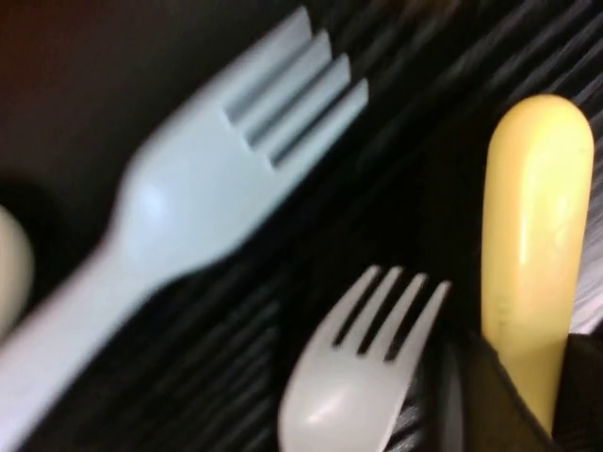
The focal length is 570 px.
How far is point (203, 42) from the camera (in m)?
0.133
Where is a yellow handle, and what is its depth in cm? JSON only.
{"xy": [535, 226], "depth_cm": 10.4}
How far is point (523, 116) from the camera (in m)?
0.106
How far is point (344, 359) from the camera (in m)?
0.133
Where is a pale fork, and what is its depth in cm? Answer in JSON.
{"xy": [353, 386], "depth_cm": 13.2}
